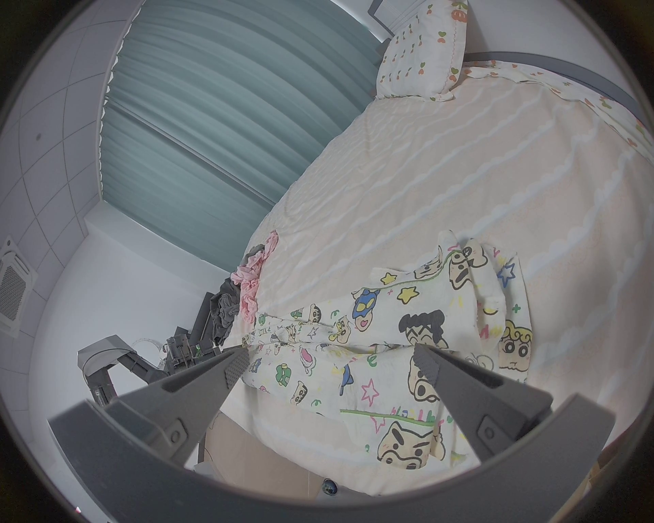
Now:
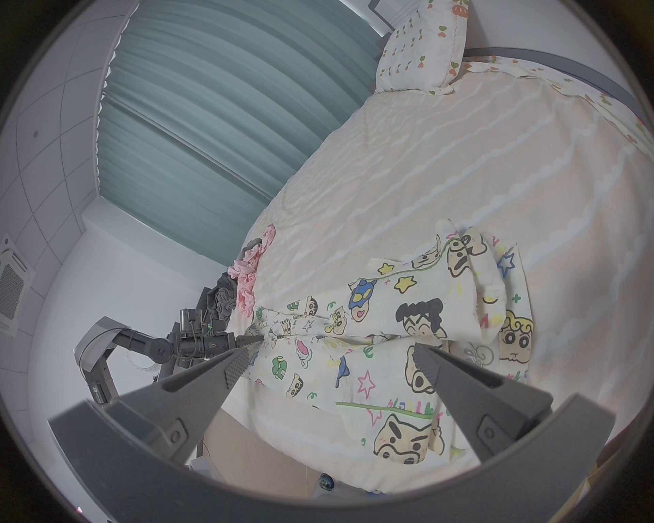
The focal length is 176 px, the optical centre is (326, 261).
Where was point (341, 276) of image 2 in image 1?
[344, 285]
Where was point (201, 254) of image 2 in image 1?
[204, 259]
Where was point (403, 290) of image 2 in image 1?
[405, 301]
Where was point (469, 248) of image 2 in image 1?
[470, 260]
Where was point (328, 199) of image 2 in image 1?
[330, 207]
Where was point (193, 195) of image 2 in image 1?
[196, 201]
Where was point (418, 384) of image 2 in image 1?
[420, 393]
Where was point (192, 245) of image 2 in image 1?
[195, 250]
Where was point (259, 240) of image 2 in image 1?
[261, 246]
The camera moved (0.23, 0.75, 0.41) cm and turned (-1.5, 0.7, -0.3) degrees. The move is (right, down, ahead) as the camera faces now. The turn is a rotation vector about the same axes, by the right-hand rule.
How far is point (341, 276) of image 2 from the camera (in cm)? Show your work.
Same point in image 1: (344, 285)
Lens distortion: small
Without the rotation = (344, 285) rotated by (1.5, -0.7, 0.3) degrees = (342, 280)
Disparity in y = 280 - 276 = 4 px, too small to triangulate
Depth by eye ~ 30.9 cm
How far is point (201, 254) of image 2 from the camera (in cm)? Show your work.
Same point in image 1: (204, 259)
Lens distortion: too large to triangulate
Depth by eye ~ 239.9 cm
